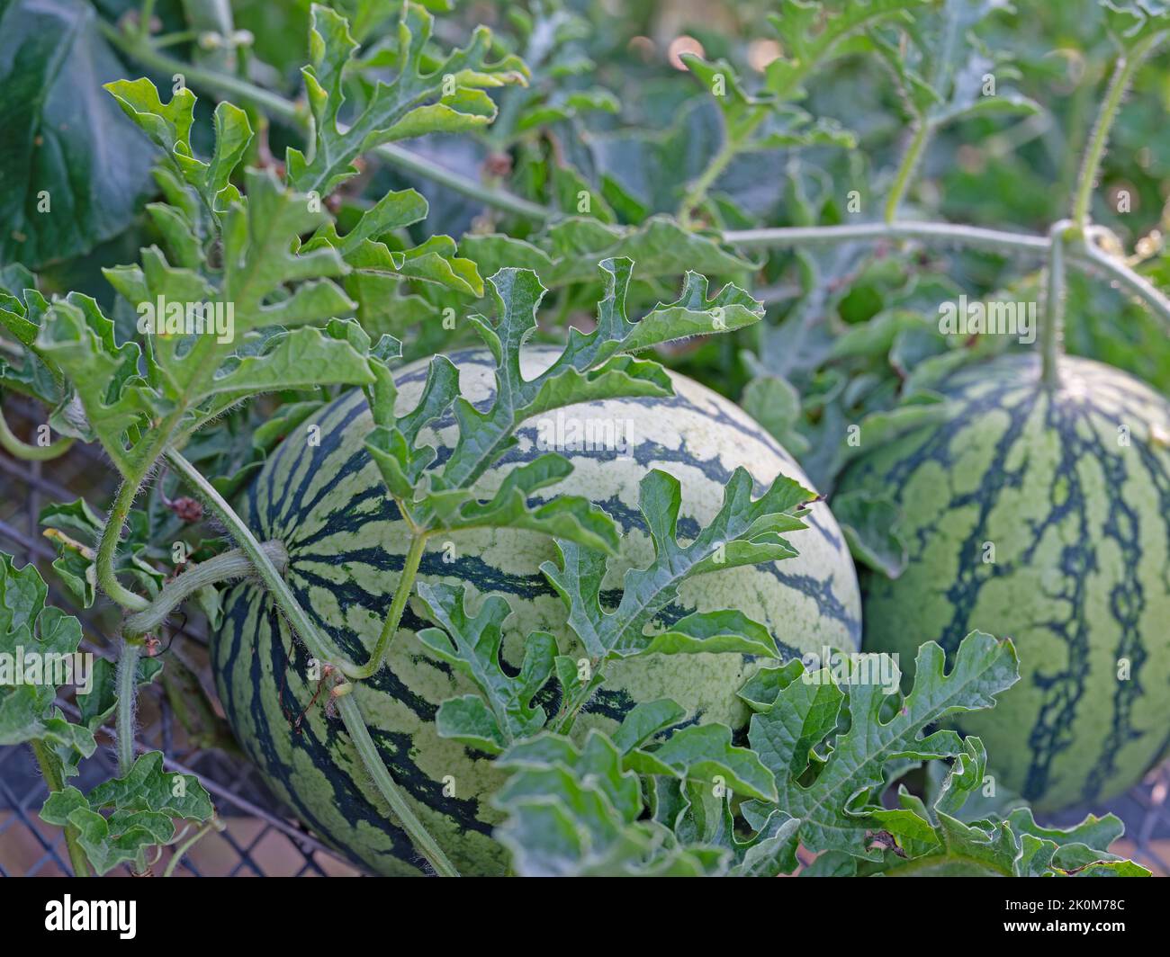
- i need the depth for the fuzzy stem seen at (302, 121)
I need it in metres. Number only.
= 0.689
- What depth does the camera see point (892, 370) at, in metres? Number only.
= 0.778
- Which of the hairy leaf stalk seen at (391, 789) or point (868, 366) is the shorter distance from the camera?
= hairy leaf stalk seen at (391, 789)
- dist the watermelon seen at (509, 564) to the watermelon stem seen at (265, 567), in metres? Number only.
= 0.076
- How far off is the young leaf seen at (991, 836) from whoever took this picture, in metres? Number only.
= 0.560
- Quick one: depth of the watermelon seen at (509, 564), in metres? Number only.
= 0.561
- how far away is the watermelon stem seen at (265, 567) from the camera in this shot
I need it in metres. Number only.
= 0.547
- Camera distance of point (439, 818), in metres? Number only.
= 0.574
